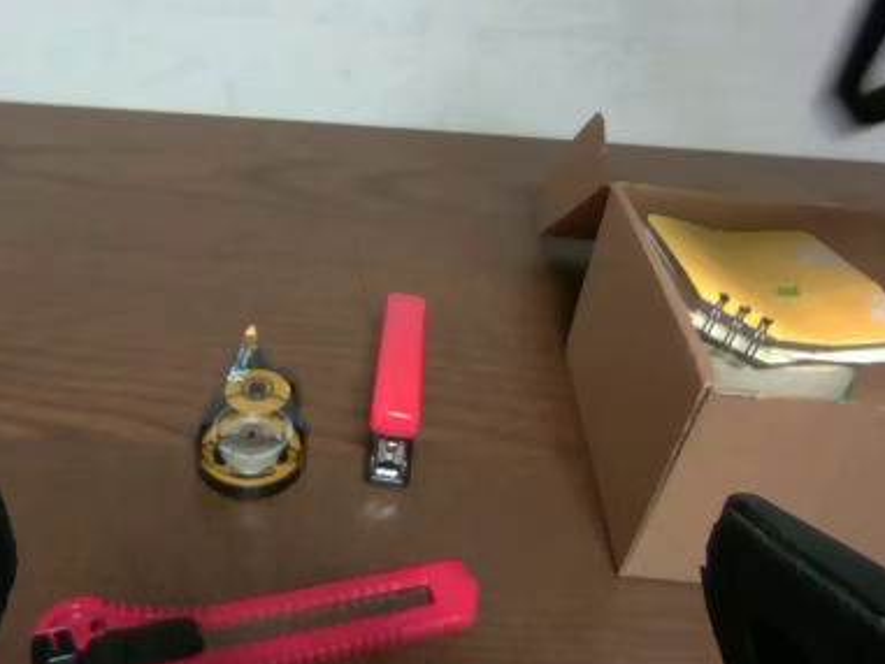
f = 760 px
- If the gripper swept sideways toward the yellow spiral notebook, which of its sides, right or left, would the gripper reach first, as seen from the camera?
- left
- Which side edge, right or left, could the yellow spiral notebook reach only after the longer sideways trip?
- left
